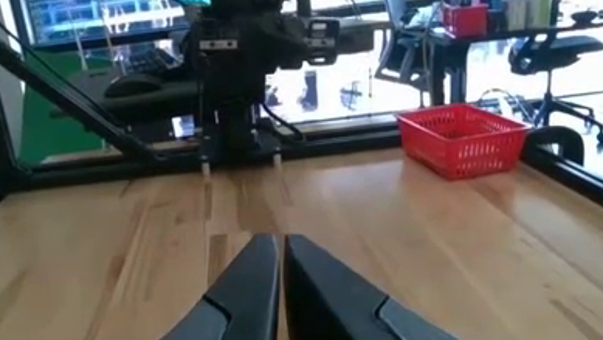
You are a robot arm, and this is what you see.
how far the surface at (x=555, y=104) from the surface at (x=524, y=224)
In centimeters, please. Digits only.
314.8
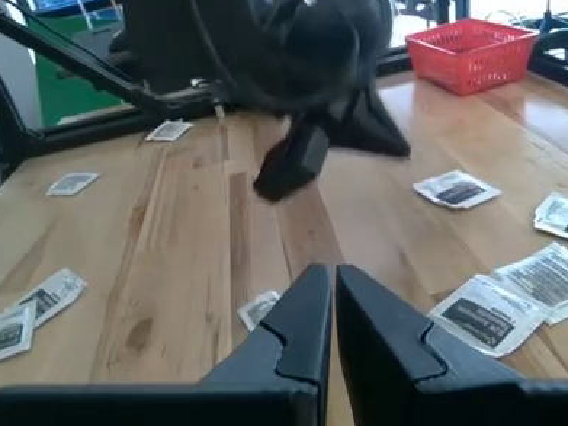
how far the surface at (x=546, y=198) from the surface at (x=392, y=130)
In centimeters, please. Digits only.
13.9
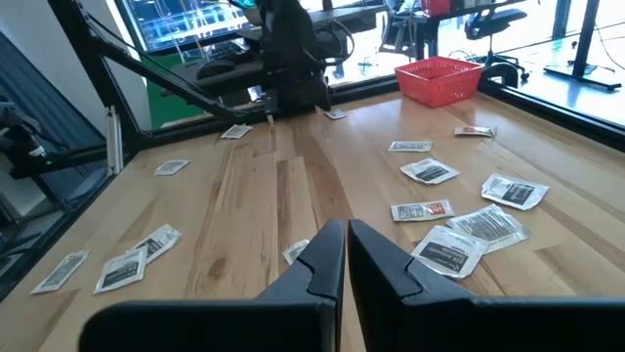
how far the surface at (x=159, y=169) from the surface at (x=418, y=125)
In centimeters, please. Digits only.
47.3
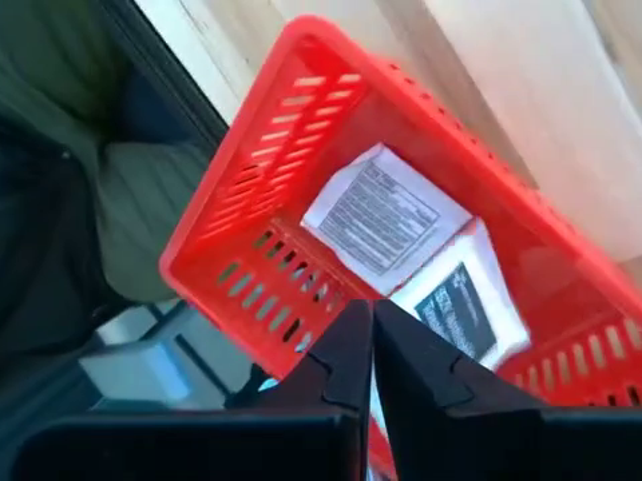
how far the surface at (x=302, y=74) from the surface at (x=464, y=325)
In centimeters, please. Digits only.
10.2
